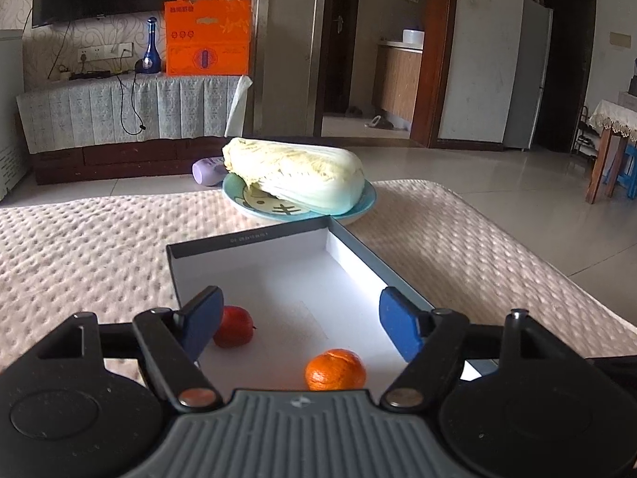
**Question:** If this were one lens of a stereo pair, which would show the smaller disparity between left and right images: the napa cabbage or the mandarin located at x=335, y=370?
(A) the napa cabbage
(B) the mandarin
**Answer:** A

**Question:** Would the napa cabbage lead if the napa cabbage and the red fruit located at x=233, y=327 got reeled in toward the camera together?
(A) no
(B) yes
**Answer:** A

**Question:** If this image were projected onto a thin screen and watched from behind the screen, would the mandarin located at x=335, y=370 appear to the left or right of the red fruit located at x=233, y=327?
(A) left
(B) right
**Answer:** A

